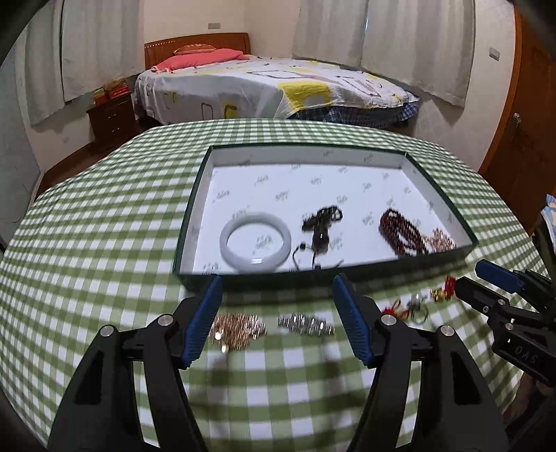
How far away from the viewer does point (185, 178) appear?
0.936 feet

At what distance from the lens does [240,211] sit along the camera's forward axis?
0.239 metres

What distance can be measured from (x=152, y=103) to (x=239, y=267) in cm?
175.6

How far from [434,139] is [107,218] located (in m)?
1.961

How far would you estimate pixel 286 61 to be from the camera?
4.860 feet

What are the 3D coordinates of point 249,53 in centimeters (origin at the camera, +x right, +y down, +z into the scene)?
(-37.5, -224.2, 212.3)

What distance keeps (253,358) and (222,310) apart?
4.7 cm

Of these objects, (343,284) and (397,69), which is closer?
(343,284)

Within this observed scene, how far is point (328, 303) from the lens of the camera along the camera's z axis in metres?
0.169

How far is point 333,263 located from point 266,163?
18.4 cm

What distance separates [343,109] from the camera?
69.9cm

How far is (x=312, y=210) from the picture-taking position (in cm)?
24.5

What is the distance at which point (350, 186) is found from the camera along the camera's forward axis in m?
0.284

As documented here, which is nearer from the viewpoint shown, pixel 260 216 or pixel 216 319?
pixel 216 319

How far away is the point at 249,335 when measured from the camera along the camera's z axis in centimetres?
14.6

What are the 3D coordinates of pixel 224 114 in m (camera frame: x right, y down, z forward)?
(-0.193, -0.400, 0.688)

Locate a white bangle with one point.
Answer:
(255, 242)

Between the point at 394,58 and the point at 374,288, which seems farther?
the point at 394,58
